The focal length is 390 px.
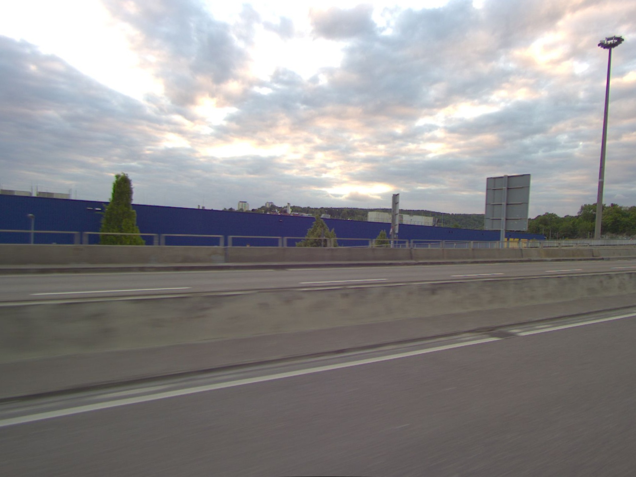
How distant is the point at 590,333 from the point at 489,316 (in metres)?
1.59

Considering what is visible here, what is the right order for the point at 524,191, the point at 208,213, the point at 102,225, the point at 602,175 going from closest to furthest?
the point at 524,191 < the point at 102,225 < the point at 208,213 < the point at 602,175

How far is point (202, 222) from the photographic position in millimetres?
52849

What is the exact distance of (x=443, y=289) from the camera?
7.21m

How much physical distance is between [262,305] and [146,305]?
1451 millimetres

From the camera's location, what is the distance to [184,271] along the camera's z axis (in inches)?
525

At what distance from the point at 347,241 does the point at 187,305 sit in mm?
62615

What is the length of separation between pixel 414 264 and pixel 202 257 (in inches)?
385

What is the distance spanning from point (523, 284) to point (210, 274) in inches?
359

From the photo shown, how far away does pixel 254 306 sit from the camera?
540 centimetres

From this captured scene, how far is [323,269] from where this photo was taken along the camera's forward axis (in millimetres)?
15115

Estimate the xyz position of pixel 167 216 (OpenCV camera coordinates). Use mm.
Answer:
(-19178, -2661, 50298)

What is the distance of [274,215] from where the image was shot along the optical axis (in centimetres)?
5896

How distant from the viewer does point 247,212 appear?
2222 inches

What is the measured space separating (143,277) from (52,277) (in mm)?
2315

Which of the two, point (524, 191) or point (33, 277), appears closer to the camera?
point (33, 277)

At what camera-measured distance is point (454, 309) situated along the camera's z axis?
7.23 meters

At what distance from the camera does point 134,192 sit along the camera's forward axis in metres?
44.7

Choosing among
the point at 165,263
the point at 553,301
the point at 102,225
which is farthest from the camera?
the point at 102,225

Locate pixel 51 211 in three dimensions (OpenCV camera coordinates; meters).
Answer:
(-29.01, -2.80, 43.45)

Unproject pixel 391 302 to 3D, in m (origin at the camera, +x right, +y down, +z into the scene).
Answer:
(1.25, 1.04, 6.57)

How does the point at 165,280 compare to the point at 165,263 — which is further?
the point at 165,263

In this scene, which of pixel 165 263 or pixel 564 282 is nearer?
pixel 564 282
